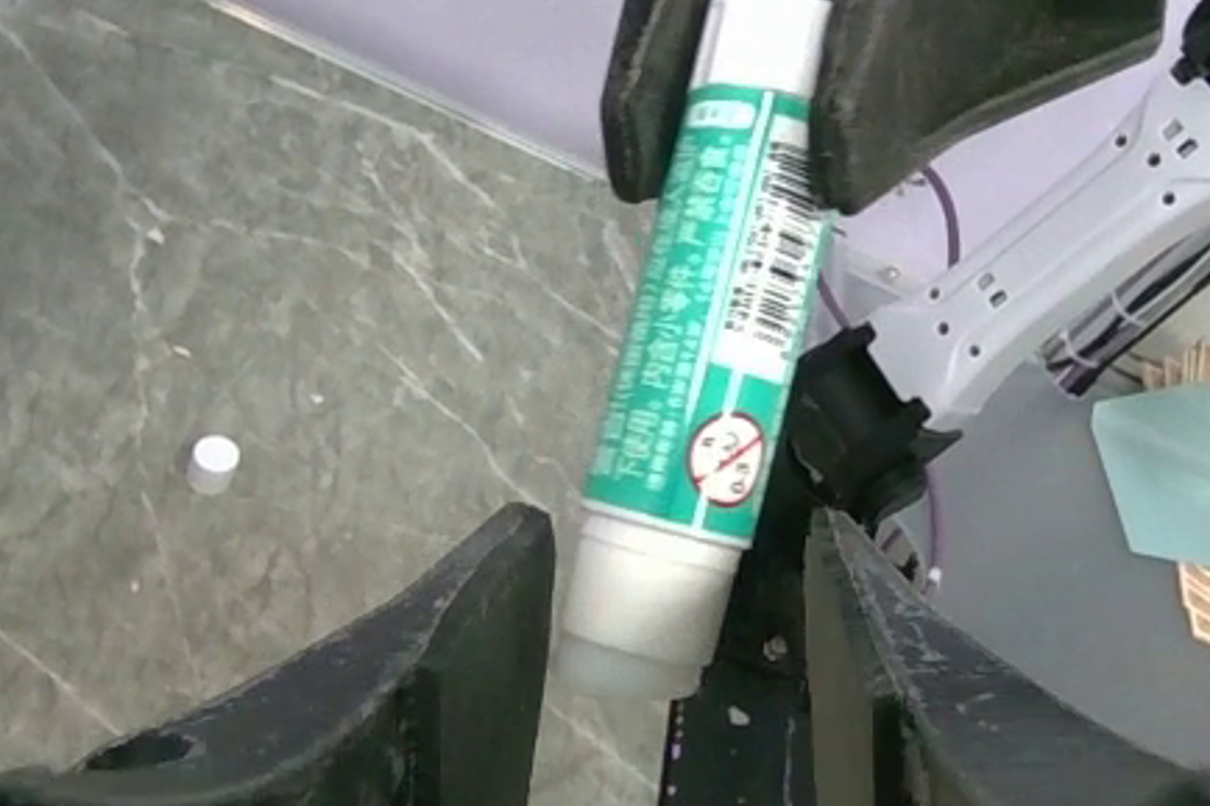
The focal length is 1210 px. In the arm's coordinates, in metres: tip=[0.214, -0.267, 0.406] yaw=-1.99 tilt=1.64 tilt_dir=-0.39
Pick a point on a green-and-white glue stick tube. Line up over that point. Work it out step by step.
Green-and-white glue stick tube: pixel (734, 252)
Where the gripper would land: (678, 528)
Error right in the picture ≈ -0.011 m (as if seen from straight overhead; perspective puts the point's pixel right of the landing spot)
Error up in the picture ≈ 0.007 m
Picture right, in the arm's axes = (cos(yaw), sin(yaw)) = (cos(-1.99), sin(-1.99)) = (-0.407, -0.913)
Picture up, in the arm's axes = (-sin(yaw), cos(yaw)) = (0.913, -0.407)
Move = error right * picture right + error up * picture up = -0.011 * (-0.407, -0.913) + 0.007 * (0.913, -0.407) = (0.011, 0.007) m
Target = tip + move = (0.214, -0.267) + (0.011, 0.007) = (0.225, -0.260) m
Length of the move = sqrt(0.011^2 + 0.007^2) = 0.013 m
Lined up before the move (within 0.02 m)? 0.013 < 0.02, so yes
